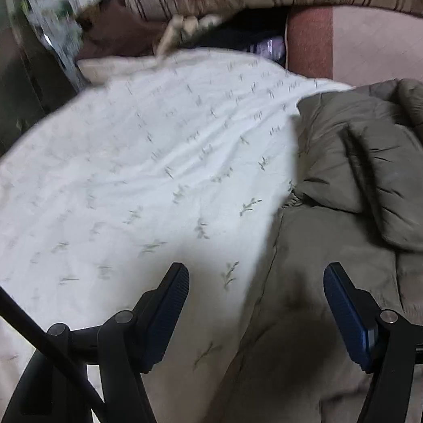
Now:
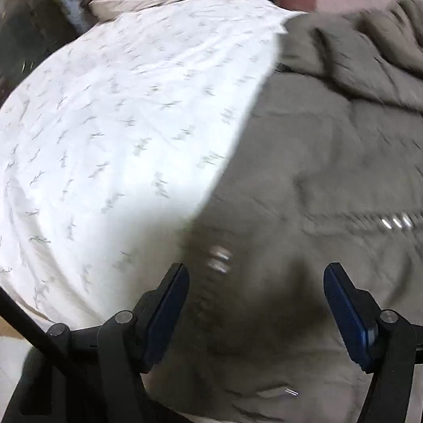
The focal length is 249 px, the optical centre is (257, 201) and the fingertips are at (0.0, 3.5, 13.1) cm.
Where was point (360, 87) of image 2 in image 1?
[415, 246]
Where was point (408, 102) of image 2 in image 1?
out of view
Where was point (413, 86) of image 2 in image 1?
out of view
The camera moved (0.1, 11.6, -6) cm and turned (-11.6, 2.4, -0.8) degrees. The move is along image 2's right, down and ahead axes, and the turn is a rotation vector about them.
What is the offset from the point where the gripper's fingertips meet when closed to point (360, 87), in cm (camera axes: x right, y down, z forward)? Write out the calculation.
Match in image 1: (415, 246)
Lens distortion: too large to triangulate
Depth by eye ≈ 22.1 cm
Right of the camera ≈ 10.6 cm
Down from the camera ≈ -11.7 cm
Offset = (right, down, depth) − fingertips = (10.6, -11.7, 22.1) − (0.0, 3.5, 13.1) = (10.6, -15.2, 9.0) cm
Would closing now pinch that exact spot? no
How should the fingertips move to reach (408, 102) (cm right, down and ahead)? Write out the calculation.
Match in image 1: out of view, so can't triangulate
Depth by eye ≈ 22.2 cm
Right of the camera ≈ 16.6 cm
Down from the camera ≈ -10.9 cm
Offset = (right, down, depth) − fingertips = (16.6, -10.9, 22.2) − (0.0, 3.5, 13.1) = (16.6, -14.4, 9.1) cm
Would closing now pinch that exact spot? no
